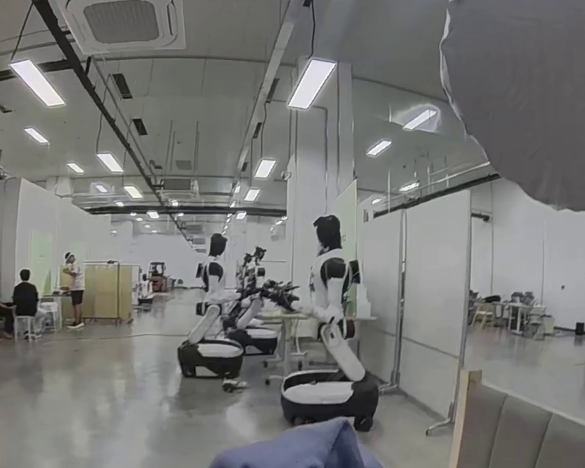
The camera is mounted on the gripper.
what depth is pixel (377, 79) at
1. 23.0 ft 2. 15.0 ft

1.

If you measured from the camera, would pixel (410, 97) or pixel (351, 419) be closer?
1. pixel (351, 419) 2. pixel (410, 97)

1.

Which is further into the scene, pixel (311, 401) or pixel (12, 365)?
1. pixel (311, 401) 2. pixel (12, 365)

2.

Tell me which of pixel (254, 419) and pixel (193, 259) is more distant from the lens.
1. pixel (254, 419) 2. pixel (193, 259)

2.

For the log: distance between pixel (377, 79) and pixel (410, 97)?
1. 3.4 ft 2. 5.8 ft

1.

